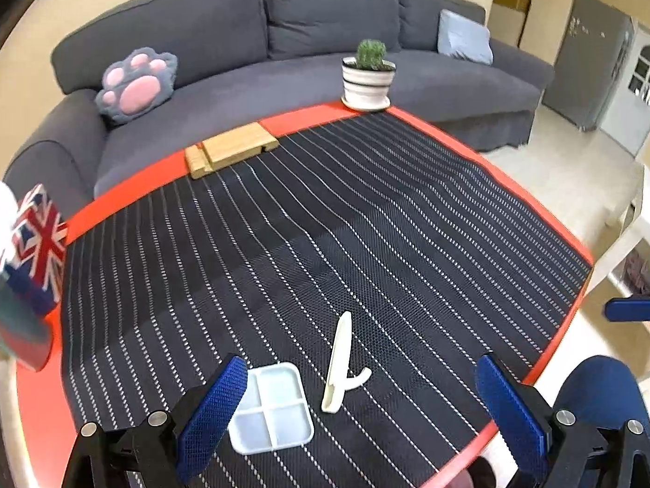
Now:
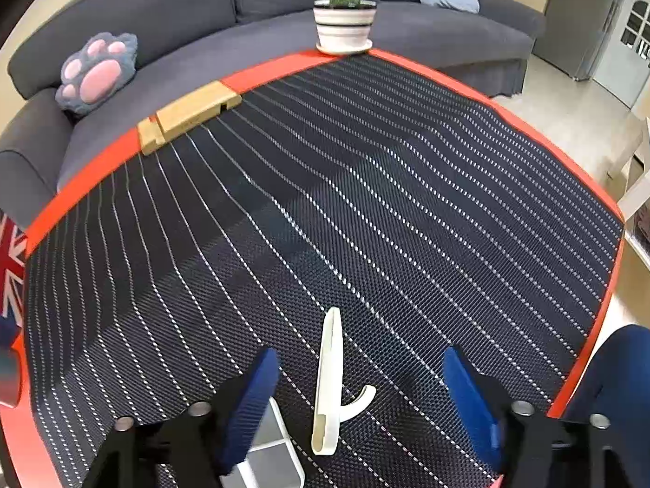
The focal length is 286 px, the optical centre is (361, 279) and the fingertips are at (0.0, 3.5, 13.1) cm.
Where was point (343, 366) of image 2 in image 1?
[350, 353]
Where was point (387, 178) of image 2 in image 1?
[391, 225]
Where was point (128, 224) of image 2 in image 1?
[180, 234]
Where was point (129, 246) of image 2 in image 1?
[182, 251]
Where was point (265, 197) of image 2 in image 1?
[299, 230]
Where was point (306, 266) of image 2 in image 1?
[328, 283]
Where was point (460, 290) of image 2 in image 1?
[438, 311]
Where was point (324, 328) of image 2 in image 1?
[338, 325]
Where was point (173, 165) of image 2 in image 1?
[220, 191]
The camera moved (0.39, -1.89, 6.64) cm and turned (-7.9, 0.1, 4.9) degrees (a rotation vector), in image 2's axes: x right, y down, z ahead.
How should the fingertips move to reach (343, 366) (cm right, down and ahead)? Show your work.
In image 1: (350, 353)
Lens distortion: small
Corrected for the turn = (350, 353) rotated by (7.9, -0.1, -4.9) degrees = (354, 313)
Shift in y = 313 - 366 = -53 px
Pixels from centre = 313 - 279 = 34 px
Depth = (focal length · move down - pixels from centre · move ahead) / shift = (286 · (-1.89) - 34 · 6.64) / (-53) = (-540.54 - 225.76) / (-53) = -766.3 / (-53) = 14.5 cm
Right of the camera = (x - centre x) · depth / focal length = (343 - 361) · 14.5 / 286 = -0.9 cm
Down from the camera = (y - centre y) · depth / focal length = (366 - 279) · 14.5 / 286 = 4.4 cm
Offset = (right, down, depth) - fingertips = (-0.9, 4.4, 14.5) - (0.0, 3.5, 13.1) = (-0.9, 0.9, 1.4) cm
Between the fingers? maybe
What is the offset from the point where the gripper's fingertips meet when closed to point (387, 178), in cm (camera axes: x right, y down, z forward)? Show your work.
In image 1: (391, 225)
Lens distortion: small
Corrected for the turn = (391, 225) rotated by (7.9, -0.1, -4.9) degrees = (385, 180)
Shift in x = 385 - 387 = -2 px, too small to triangulate
Depth ≈ 21.0 cm
Right of the camera ≈ 2.0 cm
Down from the camera ≈ -7.8 cm
Offset = (right, down, depth) - fingertips = (2.0, -7.8, 21.0) - (0.0, 3.5, 13.1) = (2.0, -11.3, 7.9) cm
Between the fingers? no
